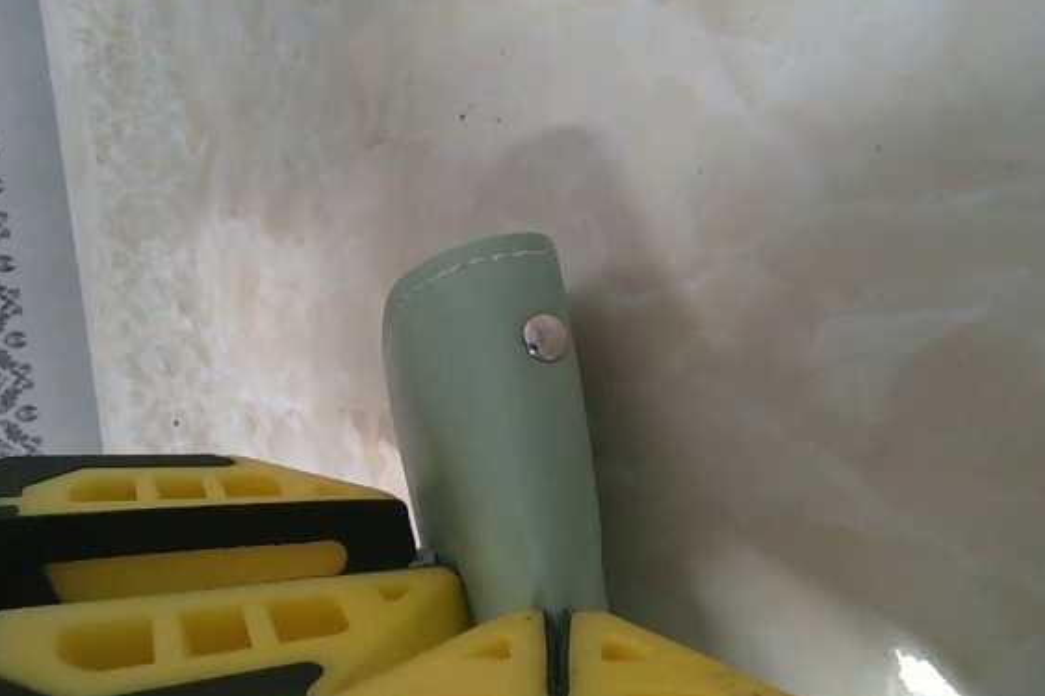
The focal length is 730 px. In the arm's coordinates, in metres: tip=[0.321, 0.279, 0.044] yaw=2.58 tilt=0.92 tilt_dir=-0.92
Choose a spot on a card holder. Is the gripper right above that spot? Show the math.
Card holder: pixel (492, 424)
Where the gripper would land: (719, 580)
Gap right in the picture ≈ -0.018 m
Gap up in the picture ≈ 0.027 m
Picture right, in the arm's axes = (cos(yaw), sin(yaw)) = (cos(2.58), sin(2.58)) = (-0.846, 0.533)
Picture up, in the arm's axes = (-sin(yaw), cos(yaw)) = (-0.533, -0.846)
Move = gap right × picture right + gap up × picture up = -0.018 × (-0.846, 0.533) + 0.027 × (-0.533, -0.846) = (0.001, -0.032) m
New position = tip + move = (0.321, 0.279) + (0.001, -0.032) = (0.322, 0.247) m
Length of the move = √(0.001² + (-0.032)²) = 0.032 m
Lined up (within 0.02 m)? 0.032 ≥ 0.02, so no
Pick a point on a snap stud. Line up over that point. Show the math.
Snap stud: pixel (546, 336)
Where the gripper would land: (719, 580)
Gap right in the picture ≈ -0.014 m
Gap up in the picture ≈ 0.039 m
Picture right, in the arm's axes = (cos(yaw), sin(yaw)) = (cos(2.58), sin(2.58)) = (-0.846, 0.533)
Picture up, in the arm's axes = (-sin(yaw), cos(yaw)) = (-0.533, -0.846)
Move = gap right × picture right + gap up × picture up = -0.014 × (-0.846, 0.533) + 0.039 × (-0.533, -0.846) = (-0.009, -0.040) m
New position = tip + move = (0.321, 0.279) + (-0.009, -0.040) = (0.312, 0.239) m
Length of the move = √((-0.009)² + (-0.040)²) = 0.041 m
Lined up before the move (within 0.02 m)? 0.041 ≥ 0.02, so no
